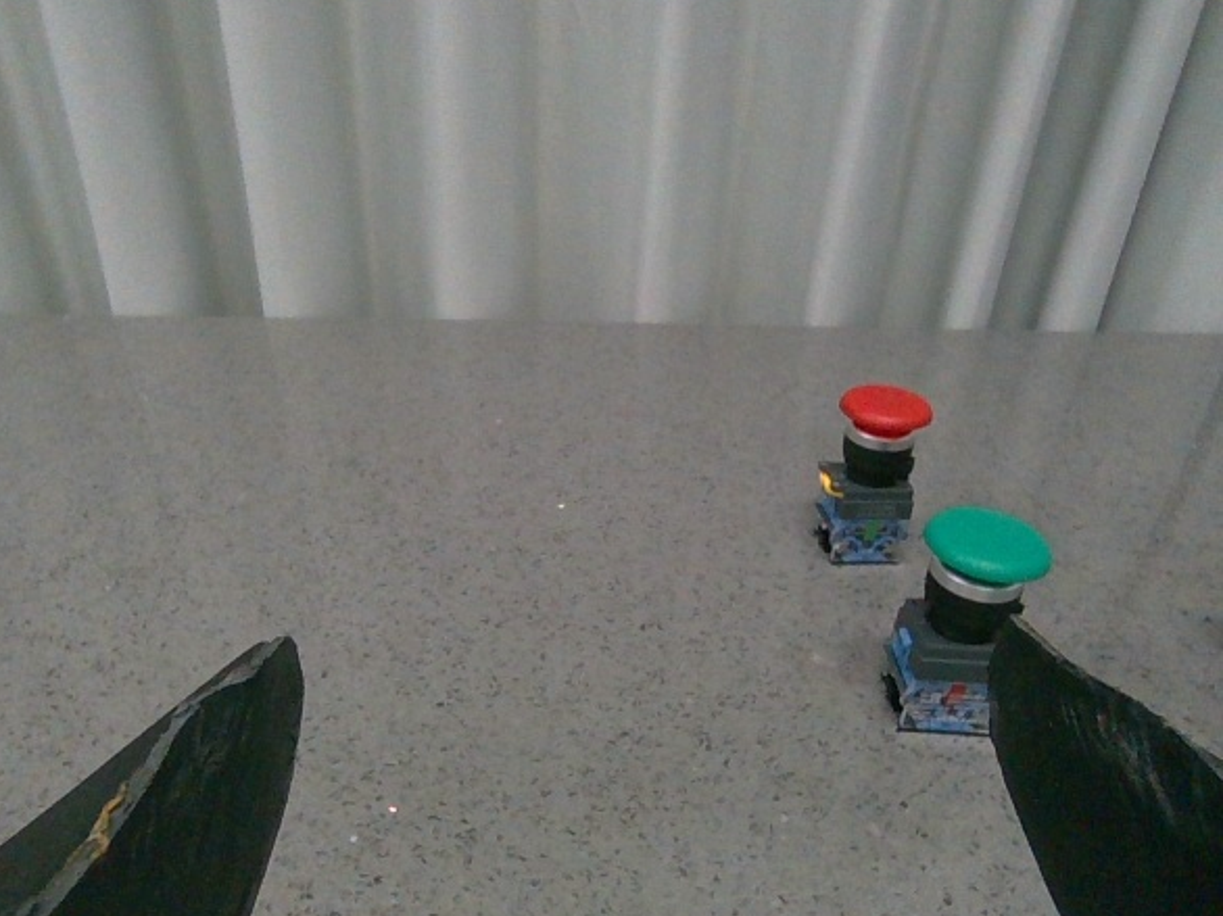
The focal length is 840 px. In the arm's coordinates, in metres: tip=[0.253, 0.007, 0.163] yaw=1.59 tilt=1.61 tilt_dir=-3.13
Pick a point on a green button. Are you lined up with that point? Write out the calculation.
Green button: pixel (963, 627)
Spot straight below the gripper: below the image
Offset right in the image ≈ 0.130 m
Offset up in the image ≈ 0.140 m
Image right, in the arm's axes = (cos(yaw), sin(yaw)) = (cos(1.59), sin(1.59)) = (-0.019, 1.000)
Image up, in the arm's axes = (-sin(yaw), cos(yaw)) = (-1.000, -0.019)
Move = offset right * image right + offset up * image up = 0.130 * (-0.019, 1.000) + 0.140 * (-1.000, -0.019) = (-0.142, 0.127) m
Target = tip + move = (0.253, 0.007) + (-0.142, 0.127) = (0.111, 0.134) m
Length of the move = sqrt((-0.142)^2 + 0.127^2) = 0.191 m
Lined up (within 0.02 m)? 0.191 >= 0.02, so no
